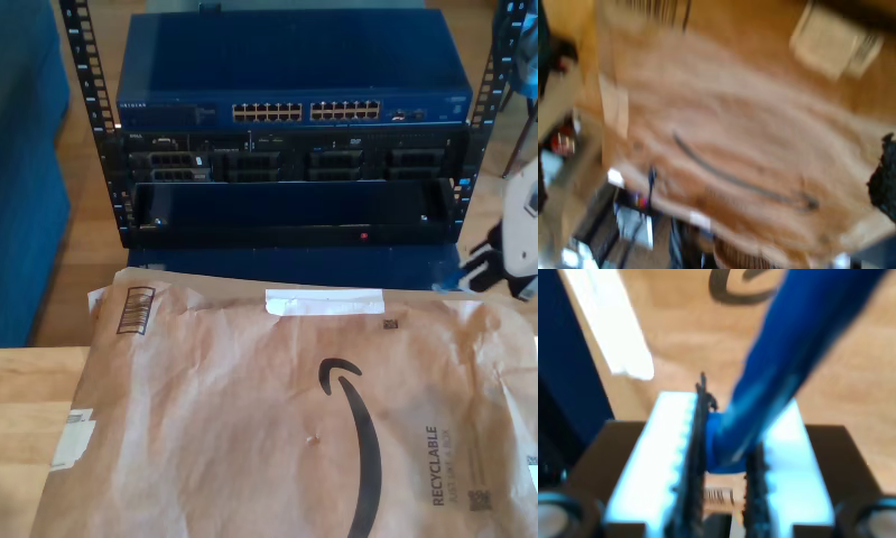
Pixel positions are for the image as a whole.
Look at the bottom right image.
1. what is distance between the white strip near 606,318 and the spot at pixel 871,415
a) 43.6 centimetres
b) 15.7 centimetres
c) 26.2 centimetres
c)
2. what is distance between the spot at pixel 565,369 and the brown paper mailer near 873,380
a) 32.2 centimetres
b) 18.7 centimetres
a)
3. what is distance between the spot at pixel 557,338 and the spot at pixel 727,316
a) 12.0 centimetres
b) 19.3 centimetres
b)
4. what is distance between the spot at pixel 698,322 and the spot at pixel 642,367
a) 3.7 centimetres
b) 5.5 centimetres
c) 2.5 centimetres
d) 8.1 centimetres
d)
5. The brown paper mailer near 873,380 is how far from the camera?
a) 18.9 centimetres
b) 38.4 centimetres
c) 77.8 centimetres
b)
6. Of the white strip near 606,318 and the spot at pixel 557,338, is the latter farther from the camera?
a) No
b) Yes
b)
